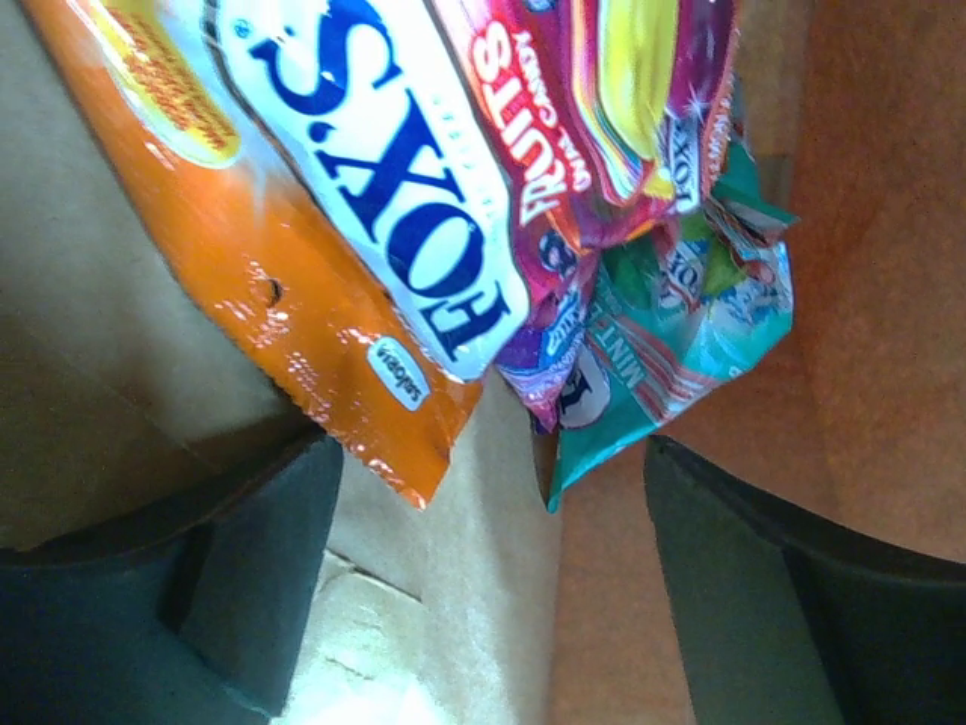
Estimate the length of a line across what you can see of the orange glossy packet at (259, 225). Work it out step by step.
Real size ≈ 2.7 cm
Edges: (181, 282), (306, 192)
Size in the image = √((306 - 181)² + (282 - 192)²) = 154 px
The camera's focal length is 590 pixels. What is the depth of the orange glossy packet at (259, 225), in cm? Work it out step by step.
Depth = focal length · real size / size in the image = 590 · 2.7 / 154 = 10.3 cm
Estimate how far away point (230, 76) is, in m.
0.092
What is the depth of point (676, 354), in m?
0.206
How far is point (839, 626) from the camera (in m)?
0.066
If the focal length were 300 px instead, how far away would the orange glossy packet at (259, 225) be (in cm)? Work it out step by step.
Depth = focal length · real size / size in the image = 300 · 2.7 / 154 = 5.3 cm
